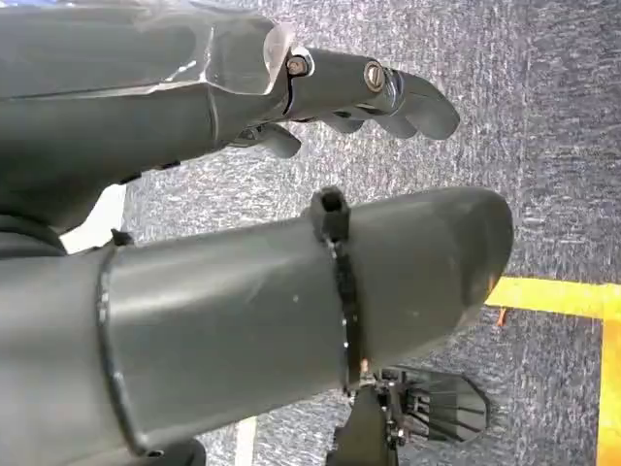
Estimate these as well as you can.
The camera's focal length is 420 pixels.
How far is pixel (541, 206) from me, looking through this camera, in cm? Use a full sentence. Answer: Pixel (541, 206) has a depth from the camera of 59.0 cm.
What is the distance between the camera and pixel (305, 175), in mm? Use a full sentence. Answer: Pixel (305, 175) sits 883 mm from the camera.
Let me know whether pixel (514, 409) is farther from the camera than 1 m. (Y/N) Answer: N
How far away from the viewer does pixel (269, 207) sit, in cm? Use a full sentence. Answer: From where the picture was taken, pixel (269, 207) is about 93.8 cm away.
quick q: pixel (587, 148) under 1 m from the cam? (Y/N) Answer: Y
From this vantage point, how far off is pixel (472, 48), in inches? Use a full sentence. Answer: Along the camera's viewing axis, pixel (472, 48) is 27.0 in out.
